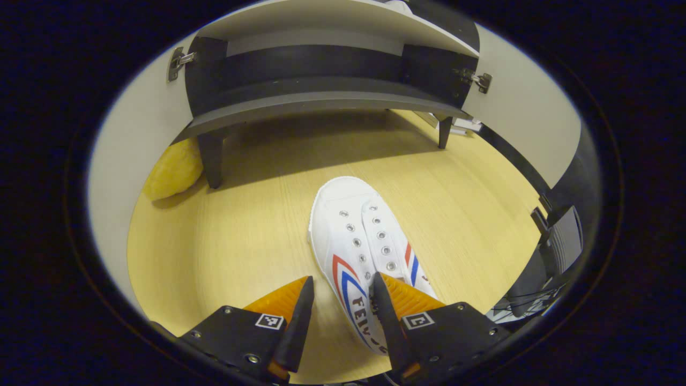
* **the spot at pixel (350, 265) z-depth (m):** 0.125
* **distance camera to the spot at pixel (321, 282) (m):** 0.153
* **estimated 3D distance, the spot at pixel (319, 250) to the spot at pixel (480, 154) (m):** 0.535
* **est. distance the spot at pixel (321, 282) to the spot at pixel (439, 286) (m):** 0.139
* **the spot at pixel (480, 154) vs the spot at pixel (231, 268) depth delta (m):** 0.235
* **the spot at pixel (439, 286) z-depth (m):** 0.153
